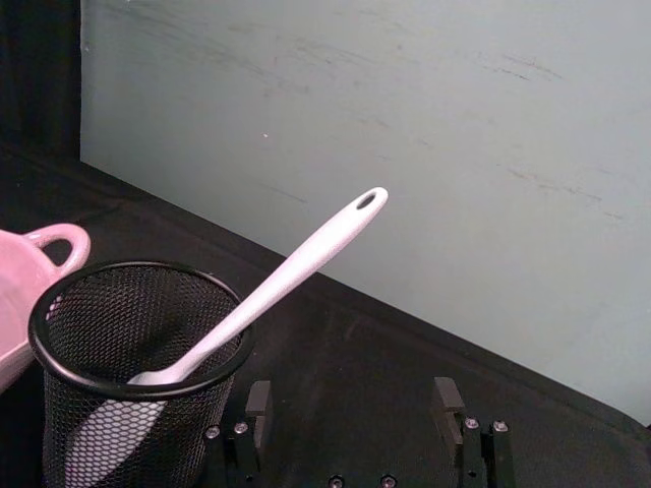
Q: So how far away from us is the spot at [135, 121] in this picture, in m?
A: 0.819 m
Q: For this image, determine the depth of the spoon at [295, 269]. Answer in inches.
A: 6.8 in
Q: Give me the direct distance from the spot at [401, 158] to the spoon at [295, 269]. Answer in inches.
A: 21.8 in
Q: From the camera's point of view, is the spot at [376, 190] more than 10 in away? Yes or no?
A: no
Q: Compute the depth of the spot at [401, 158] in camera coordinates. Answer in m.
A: 0.683 m
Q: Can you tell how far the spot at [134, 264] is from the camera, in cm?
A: 20.3 cm
